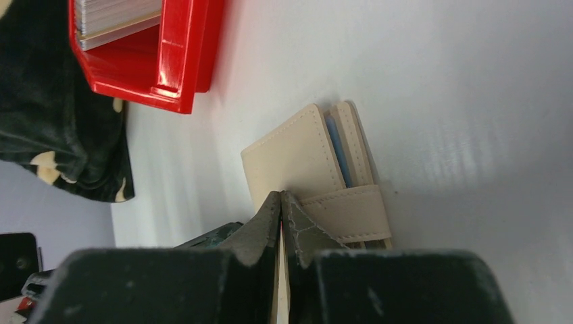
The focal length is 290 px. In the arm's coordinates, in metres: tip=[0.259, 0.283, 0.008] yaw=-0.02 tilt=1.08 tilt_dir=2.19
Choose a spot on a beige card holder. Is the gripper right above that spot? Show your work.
Beige card holder: at (289, 161)
Spot straight below the gripper: (292, 193)
Offset right in the image ≈ 0.008 m
Offset up in the image ≈ 0.019 m
Image right, in the arm's axes = (cos(yaw), sin(yaw)) = (cos(-0.02), sin(-0.02)) = (1.000, -0.020)
Image up, in the arm's axes = (-sin(yaw), cos(yaw)) = (0.020, 1.000)
Move = offset right · image right + offset up · image up = 0.008 · (1.000, -0.020) + 0.019 · (0.020, 1.000) = (0.008, 0.019) m
Target = tip + move = (0.259, 0.283) + (0.008, 0.019) = (0.267, 0.302) m
Length of the move = √(0.008² + 0.019²) = 0.021 m
Lined up (within 0.02 m)? 0.021 ≥ 0.02, so no
